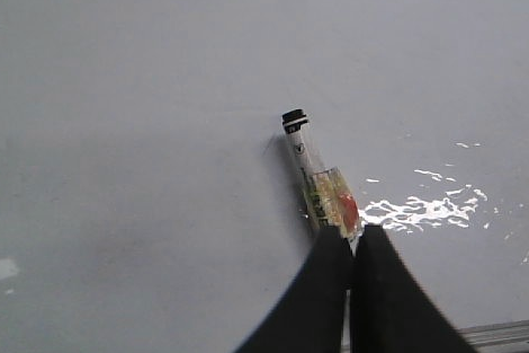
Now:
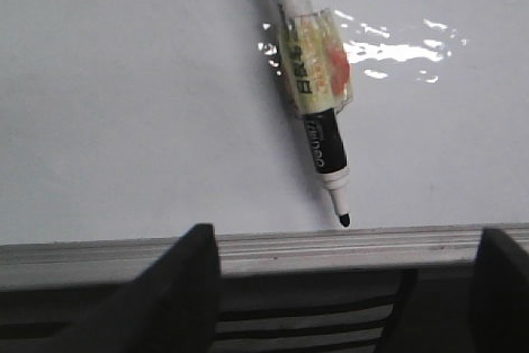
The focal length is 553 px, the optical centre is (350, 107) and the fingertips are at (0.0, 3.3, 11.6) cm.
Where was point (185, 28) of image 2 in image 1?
[239, 195]
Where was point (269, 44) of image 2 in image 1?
[298, 197]
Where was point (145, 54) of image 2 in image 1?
[213, 216]
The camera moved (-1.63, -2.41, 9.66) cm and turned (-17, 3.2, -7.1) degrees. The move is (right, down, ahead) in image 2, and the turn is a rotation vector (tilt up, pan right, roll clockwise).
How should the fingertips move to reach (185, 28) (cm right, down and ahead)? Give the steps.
Match in image 1: (239, 195)
Lens distortion: small
Corrected for the turn = (239, 195) rotated by (17, -3.2, 7.1) degrees = (206, 14)
Disparity in x = 206 − 185 = 21 px
Pixels from centre = 206 − 350 = -144 px
Depth = (focal length × move right − pixels from centre × move ahead) / disparity = (553 × (-1.63) − (-144) × 9.66) / 21 = (-901.39 − (-1391.04)) / 21 = 489.65 / 21 = 23.3 cm
Right of the camera = (x − centre x) × depth / focal length = (185 − 350) × 23.3 / 553 = -7.0 cm
Down from the camera = (y − centre y) × depth / focal length = (28 − 107) × 23.3 / 553 = -3.3 cm
Offset = (right, down, depth) − fingertips = (-7.0, -3.3, 23.3) − (0.0, 3.3, 11.6) = (-7.0, -6.6, 11.7) cm
Between the fingers? no
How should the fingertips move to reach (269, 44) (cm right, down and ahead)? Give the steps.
Match in image 1: (298, 197)
Lens distortion: small
Corrected for the turn = (298, 197) rotated by (17, -3.2, 7.1) degrees = (266, 23)
Disparity in y = 23 − 44 = -21 px
Pixels from centre = 23 − 107 = -84 px
Depth = (focal length × move down − pixels from centre × move ahead) / disparity = (553 × (-2.41) − (-84) × 9.66) / (-21) = (-1332.73 − (-811.44)) / (-21) = -521.29 / (-21) = 24.8 cm
Right of the camera = (x − centre x) × depth / focal length = (269 − 350) × 24.8 / 553 = -3.6 cm
Down from the camera = (y − centre y) × depth / focal length = (44 − 107) × 24.8 / 553 = -2.8 cm
Offset = (right, down, depth) − fingertips = (-3.6, -2.8, 24.8) − (0.0, 3.3, 11.6) = (-3.6, -6.1, 13.2) cm
Between the fingers? no
